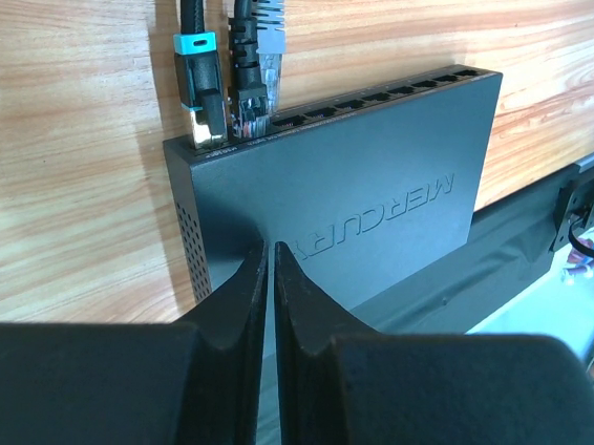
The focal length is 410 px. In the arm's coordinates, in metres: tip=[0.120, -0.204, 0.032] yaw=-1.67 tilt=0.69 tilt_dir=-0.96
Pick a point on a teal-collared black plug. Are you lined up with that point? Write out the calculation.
Teal-collared black plug: at (196, 57)
Where the gripper would land if it went straight down: (235, 222)
Gap right in the picture ~ -0.019 m
Gap up in the picture ~ 0.068 m
Picture right, in the arm's axes = (cos(yaw), sin(yaw)) = (cos(-1.67), sin(-1.67)) = (-0.099, -0.995)
Picture up, in the arm's axes = (-sin(yaw), cos(yaw)) = (0.995, -0.099)
Move = gap right * picture right + gap up * picture up = -0.019 * (-0.099, -0.995) + 0.068 * (0.995, -0.099) = (0.070, 0.012) m
New position = tip + move = (0.120, -0.204) + (0.070, 0.012) = (0.190, -0.192) m
Length of the move = sqrt(0.070**2 + 0.012**2) = 0.071 m
Lined up (within 0.02 m)? 0.071 >= 0.02, so no
